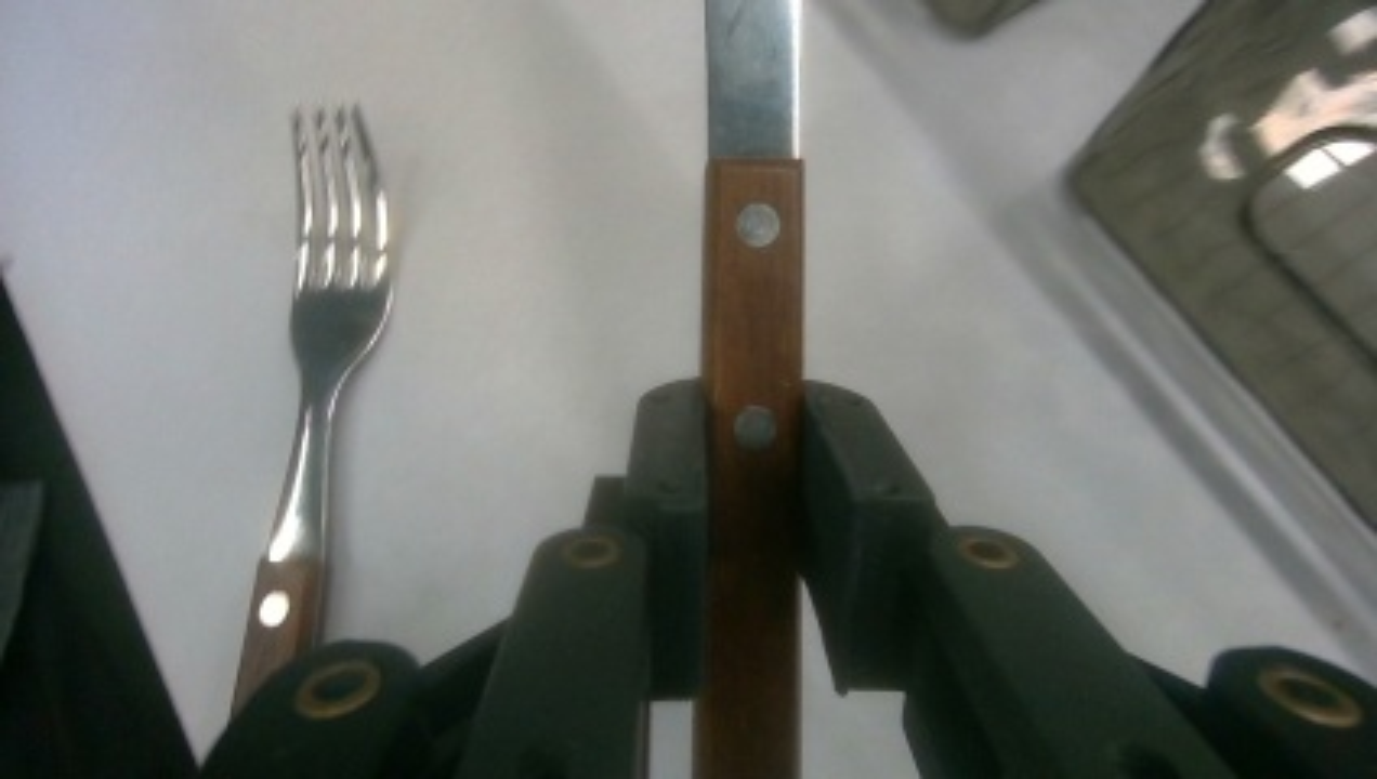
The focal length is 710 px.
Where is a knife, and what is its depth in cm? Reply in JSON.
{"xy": [751, 202], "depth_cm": 8.5}
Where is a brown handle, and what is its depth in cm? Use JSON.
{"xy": [284, 608], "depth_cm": 15.1}
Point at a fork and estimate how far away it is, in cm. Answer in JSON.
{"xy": [342, 296], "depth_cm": 17.4}
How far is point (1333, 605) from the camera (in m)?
0.154
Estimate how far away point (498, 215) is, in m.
0.182
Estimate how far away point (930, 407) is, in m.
0.168
